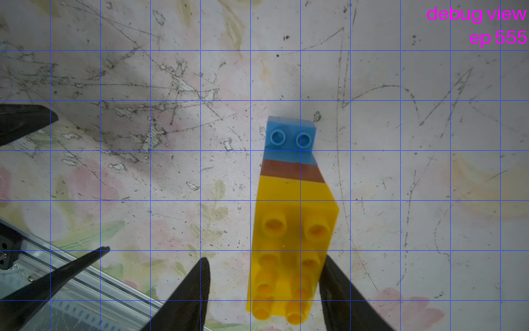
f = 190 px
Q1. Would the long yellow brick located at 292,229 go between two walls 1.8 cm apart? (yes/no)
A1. No

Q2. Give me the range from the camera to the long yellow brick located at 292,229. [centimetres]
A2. 7.9

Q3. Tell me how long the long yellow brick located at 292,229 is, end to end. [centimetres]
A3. 6.5

